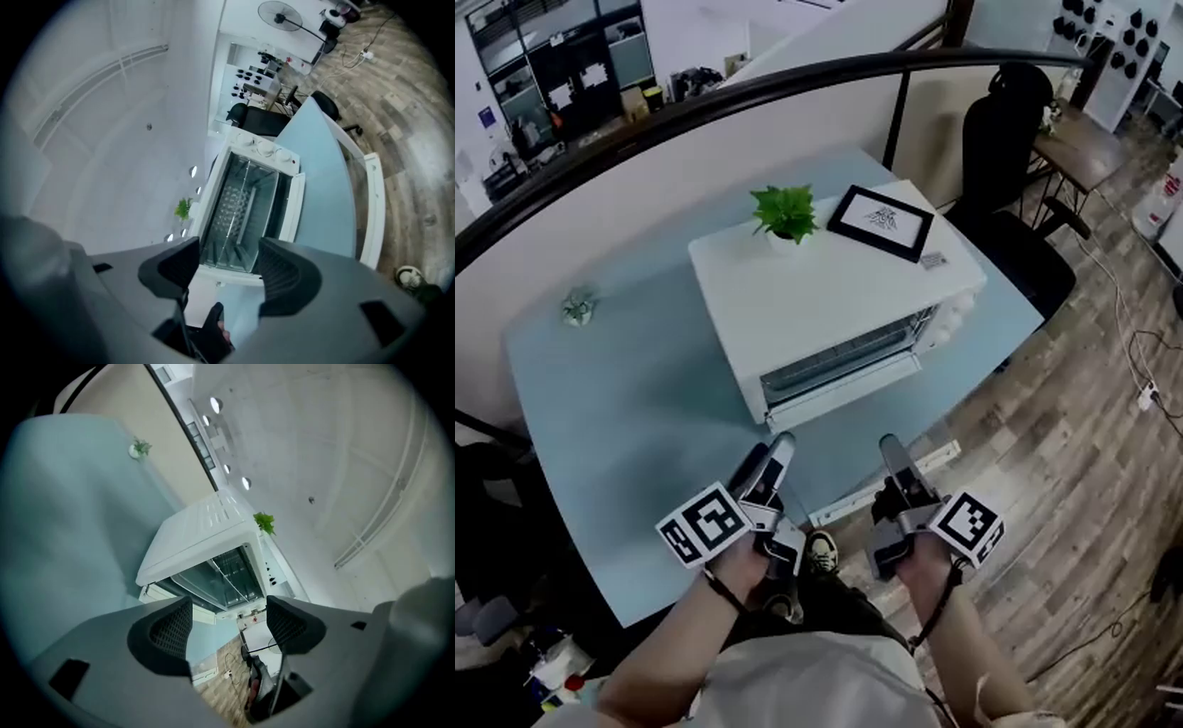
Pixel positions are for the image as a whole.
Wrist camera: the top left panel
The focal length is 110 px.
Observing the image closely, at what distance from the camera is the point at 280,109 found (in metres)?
1.258

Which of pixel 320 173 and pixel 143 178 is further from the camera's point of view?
pixel 143 178

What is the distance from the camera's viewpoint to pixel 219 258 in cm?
28.1

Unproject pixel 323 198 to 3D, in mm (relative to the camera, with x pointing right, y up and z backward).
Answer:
(222, -34, -201)

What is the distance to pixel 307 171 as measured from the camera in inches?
11.25

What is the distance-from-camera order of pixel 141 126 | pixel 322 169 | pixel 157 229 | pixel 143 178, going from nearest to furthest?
pixel 322 169, pixel 141 126, pixel 143 178, pixel 157 229

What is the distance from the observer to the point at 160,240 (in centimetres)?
417.1

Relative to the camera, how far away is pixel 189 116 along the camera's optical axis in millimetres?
3350

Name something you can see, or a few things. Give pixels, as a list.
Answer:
- wire rack [238, 207]

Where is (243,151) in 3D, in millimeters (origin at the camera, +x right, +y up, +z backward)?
(41, 92, -289)

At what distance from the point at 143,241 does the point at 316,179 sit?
16.542ft

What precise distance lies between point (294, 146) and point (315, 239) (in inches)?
14.36

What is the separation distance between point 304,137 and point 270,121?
2.599 ft

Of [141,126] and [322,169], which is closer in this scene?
[322,169]

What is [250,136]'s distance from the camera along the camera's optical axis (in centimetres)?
28.9

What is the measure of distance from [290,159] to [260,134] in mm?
714

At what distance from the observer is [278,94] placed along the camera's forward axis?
0.940 m

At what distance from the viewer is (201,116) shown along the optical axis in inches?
121.75
